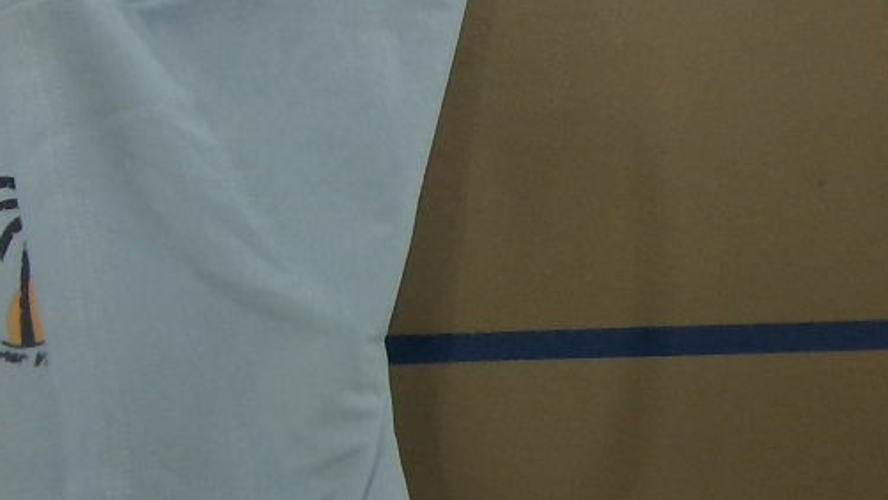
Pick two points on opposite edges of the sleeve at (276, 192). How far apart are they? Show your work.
Actual size ~ 13.4 cm
Endpoints: (20, 196), (419, 190)
Size in the image = sqrt((419 - 20)**2 + (196 - 190)**2) = 399 px
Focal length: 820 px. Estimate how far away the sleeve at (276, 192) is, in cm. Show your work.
Depth = focal length * actual size / size in the image = 820 * 13.4 / 399 = 27.5 cm
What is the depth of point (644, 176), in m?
0.280
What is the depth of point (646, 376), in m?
0.273
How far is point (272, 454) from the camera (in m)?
0.267
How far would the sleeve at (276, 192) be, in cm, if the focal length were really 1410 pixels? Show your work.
Depth = focal length * actual size / size in the image = 1410 * 13.4 / 399 = 47.4 cm
